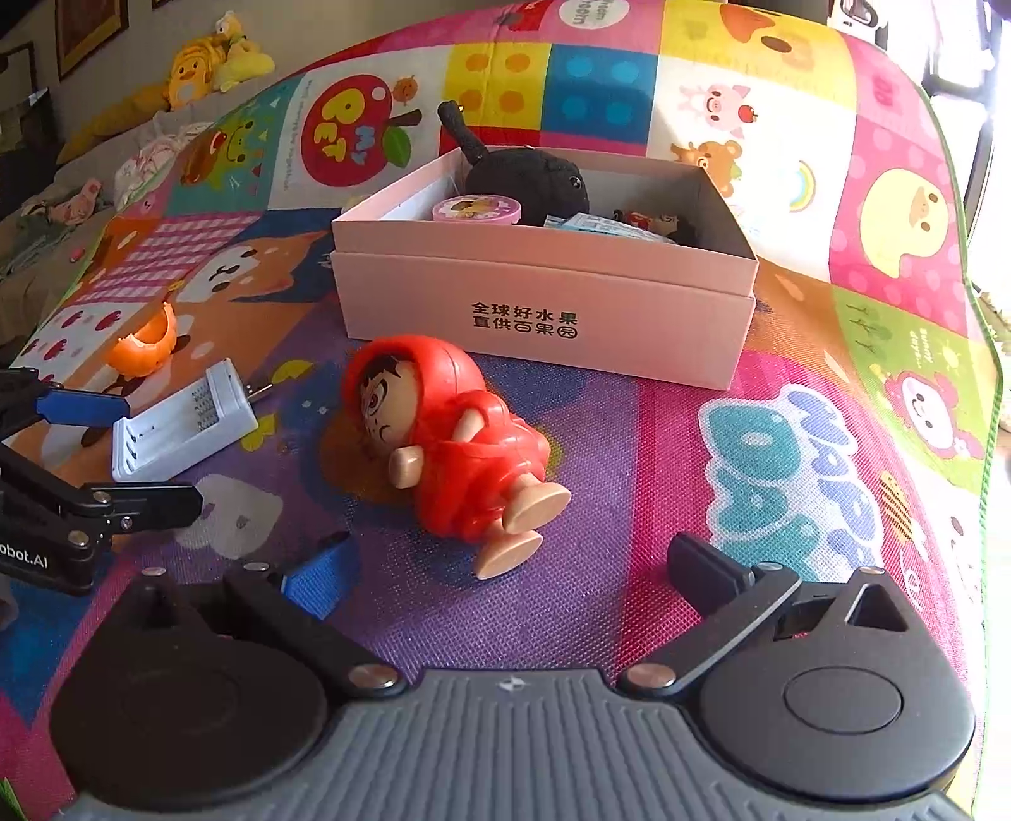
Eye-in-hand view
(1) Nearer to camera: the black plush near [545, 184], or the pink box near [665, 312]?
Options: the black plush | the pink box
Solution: the pink box
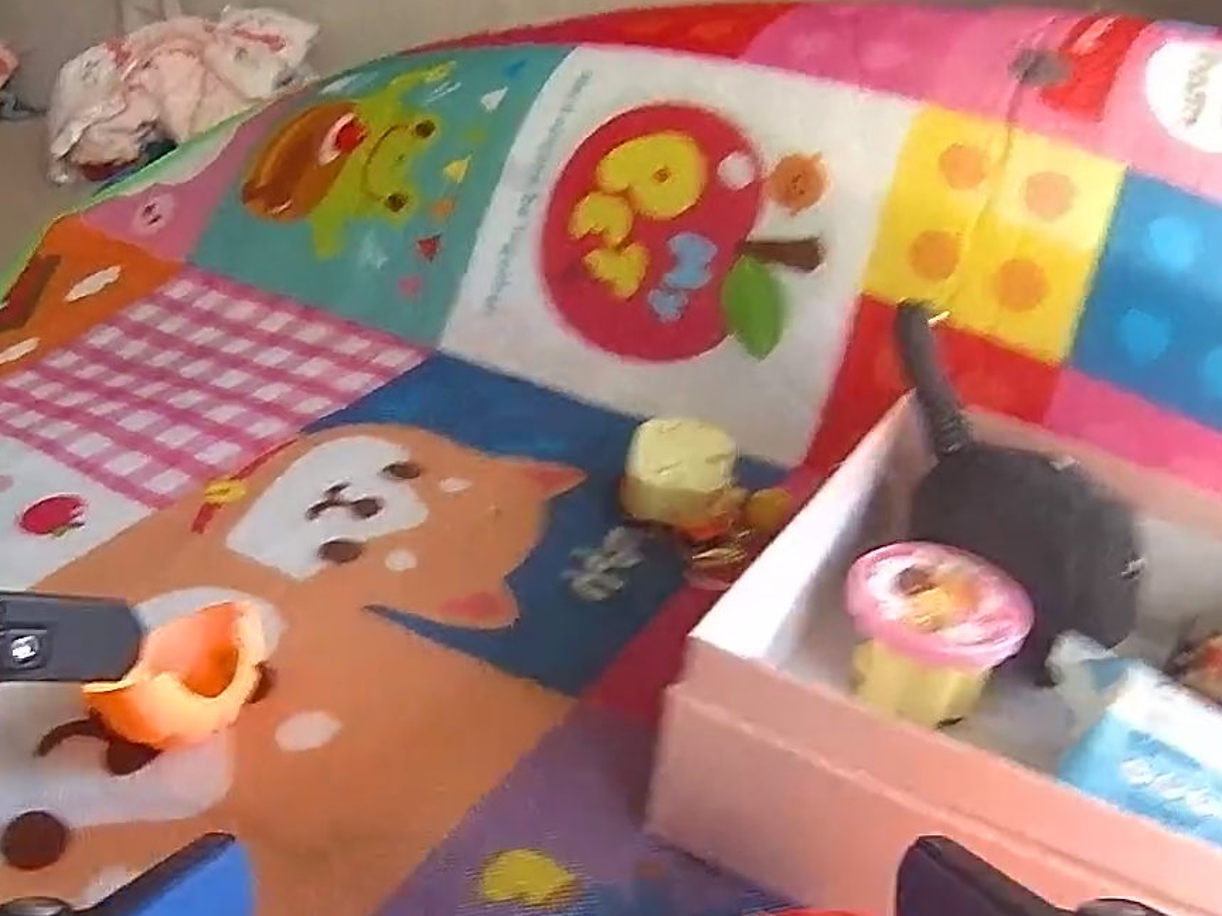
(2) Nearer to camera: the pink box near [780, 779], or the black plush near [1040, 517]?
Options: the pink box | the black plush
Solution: the pink box
